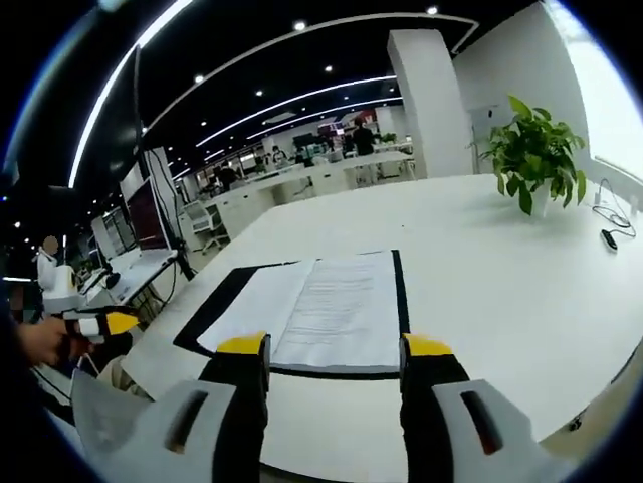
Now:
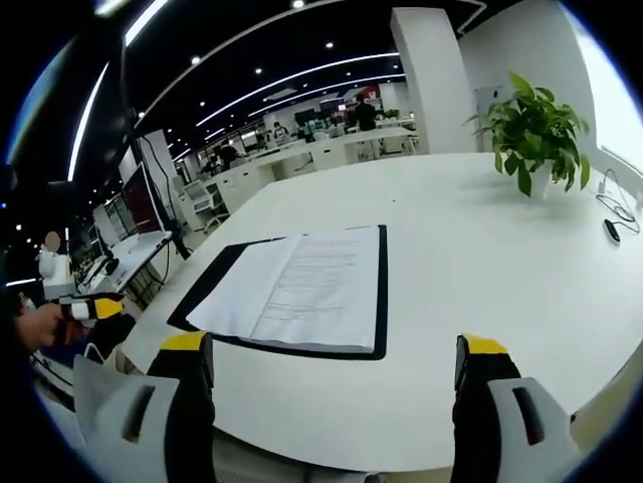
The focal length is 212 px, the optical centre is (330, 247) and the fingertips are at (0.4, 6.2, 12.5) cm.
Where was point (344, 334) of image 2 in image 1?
[369, 356]
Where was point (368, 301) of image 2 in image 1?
[389, 322]
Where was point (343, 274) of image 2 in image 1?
[362, 297]
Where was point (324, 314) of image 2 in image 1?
[347, 337]
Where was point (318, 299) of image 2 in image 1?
[340, 322]
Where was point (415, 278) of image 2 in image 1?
[432, 299]
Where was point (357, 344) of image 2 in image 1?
[382, 364]
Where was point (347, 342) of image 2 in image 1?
[372, 363]
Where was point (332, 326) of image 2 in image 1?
[356, 348]
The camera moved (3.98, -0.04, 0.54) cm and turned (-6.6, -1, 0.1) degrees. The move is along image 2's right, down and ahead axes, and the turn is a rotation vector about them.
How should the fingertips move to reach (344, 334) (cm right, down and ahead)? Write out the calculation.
Match in image 1: (369, 356)
Lens distortion: too large to triangulate
Depth by eye ≈ 25.6 cm
Right of the camera ≈ 1.8 cm
Down from the camera ≈ 11.2 cm
Offset = (right, down, depth) - fingertips = (1.8, 11.2, 25.6) - (0.4, 6.2, 12.5) = (1.4, 5.0, 13.1) cm
Would closing now pinch that exact spot? no
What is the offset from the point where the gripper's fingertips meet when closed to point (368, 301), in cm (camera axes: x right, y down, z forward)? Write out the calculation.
Match in image 1: (389, 322)
Lens distortion: too large to triangulate
Depth by eye ≈ 29.5 cm
Right of the camera ≈ 5.5 cm
Down from the camera ≈ 7.8 cm
Offset = (right, down, depth) - fingertips = (5.5, 7.8, 29.5) - (0.4, 6.2, 12.5) = (5.1, 1.6, 17.0) cm
Would closing now pinch that exact spot? no
